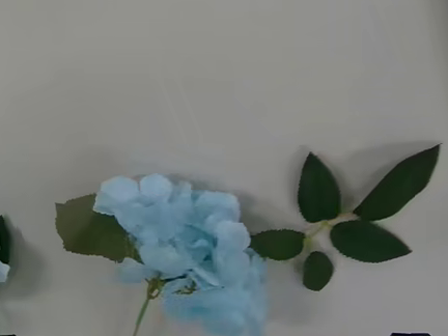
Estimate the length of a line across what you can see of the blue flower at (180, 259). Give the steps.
True span ≈ 9.4 cm
Endpoints: (166, 311), (199, 191)
Span in the image = √((199 - 166)² + (311 - 191)²) = 124 px
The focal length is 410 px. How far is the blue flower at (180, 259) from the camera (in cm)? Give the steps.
Distance = focal length · true span / span in the image = 410 · 9.4 / 124 = 31.1 cm
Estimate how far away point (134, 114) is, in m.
0.339
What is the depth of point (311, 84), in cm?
29.1
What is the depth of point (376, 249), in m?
0.314
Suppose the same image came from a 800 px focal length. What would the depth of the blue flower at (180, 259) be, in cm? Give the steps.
Distance = focal length · true span / span in the image = 800 · 9.4 / 124 = 60.6 cm
